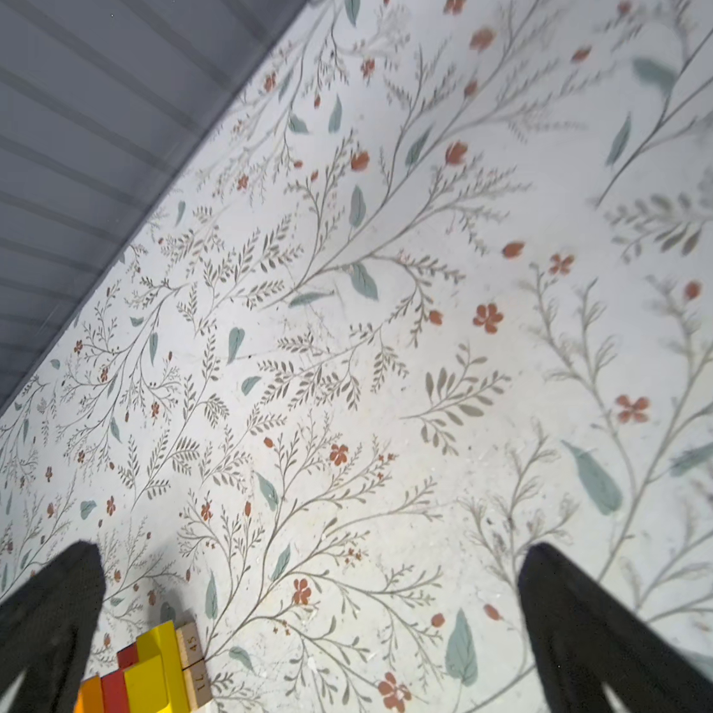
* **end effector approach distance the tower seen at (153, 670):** 107mm
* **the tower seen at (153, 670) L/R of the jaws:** Left
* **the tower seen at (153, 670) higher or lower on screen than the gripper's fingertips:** Lower
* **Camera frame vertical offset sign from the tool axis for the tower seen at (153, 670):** Down
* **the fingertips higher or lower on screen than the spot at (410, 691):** Higher
